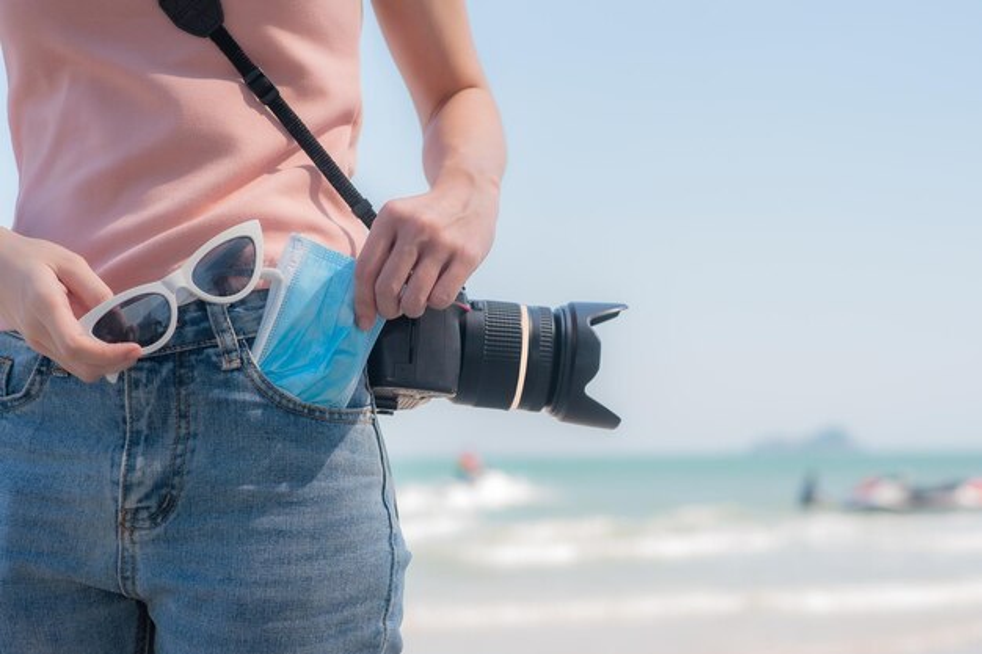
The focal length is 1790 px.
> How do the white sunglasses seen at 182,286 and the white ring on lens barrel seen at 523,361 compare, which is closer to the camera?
the white sunglasses
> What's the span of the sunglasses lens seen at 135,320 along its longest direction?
0.06 m
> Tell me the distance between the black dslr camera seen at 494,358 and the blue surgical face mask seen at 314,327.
0.20 m
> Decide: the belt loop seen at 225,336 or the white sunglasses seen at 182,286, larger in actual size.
the white sunglasses
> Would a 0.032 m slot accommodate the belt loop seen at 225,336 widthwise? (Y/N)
Y
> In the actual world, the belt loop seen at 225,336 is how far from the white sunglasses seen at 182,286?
0.05 m
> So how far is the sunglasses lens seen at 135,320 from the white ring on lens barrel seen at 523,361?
0.35 m
